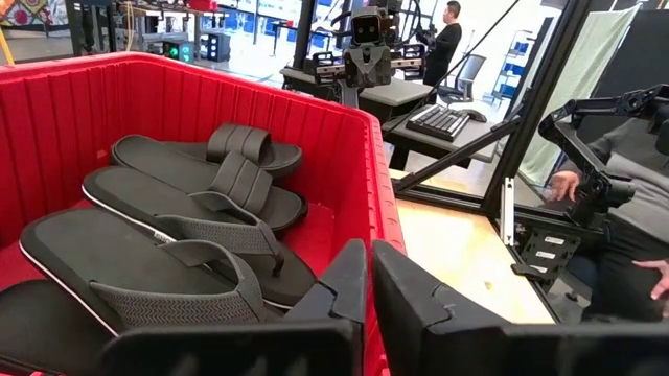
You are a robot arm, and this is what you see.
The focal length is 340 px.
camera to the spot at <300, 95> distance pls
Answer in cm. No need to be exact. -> 60 cm.
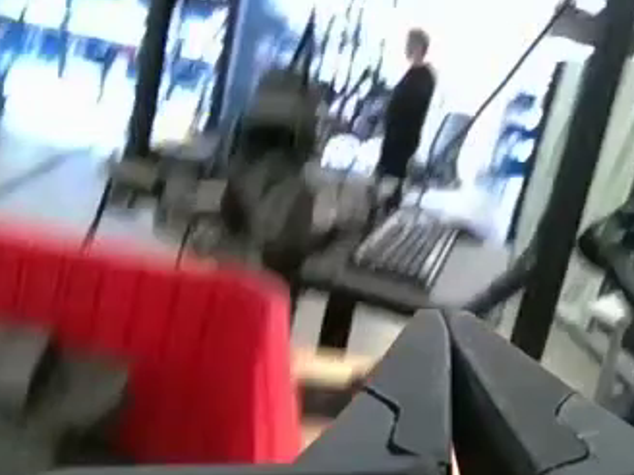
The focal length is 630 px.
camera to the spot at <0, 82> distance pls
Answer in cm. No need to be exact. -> 549 cm.
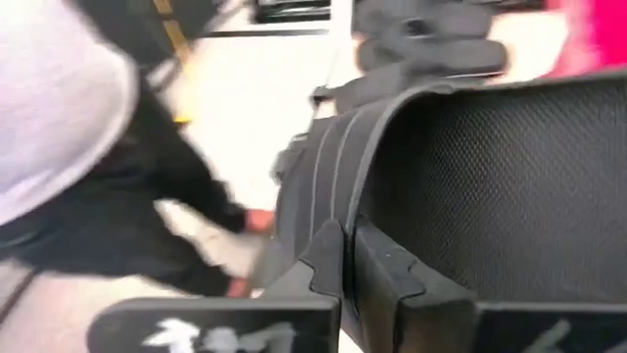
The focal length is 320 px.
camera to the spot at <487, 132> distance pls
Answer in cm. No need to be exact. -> 16 cm.
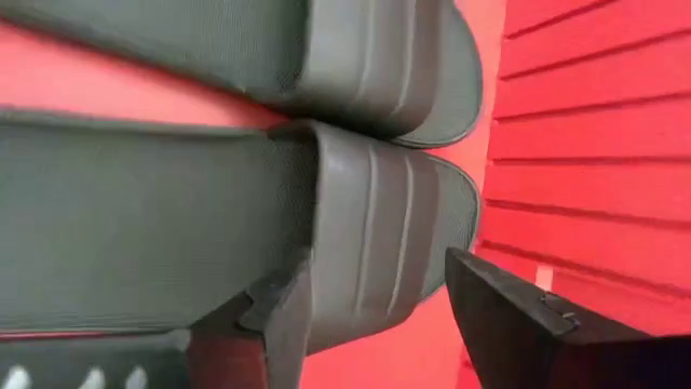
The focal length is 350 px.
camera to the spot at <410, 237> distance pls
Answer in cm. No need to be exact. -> 18 cm.
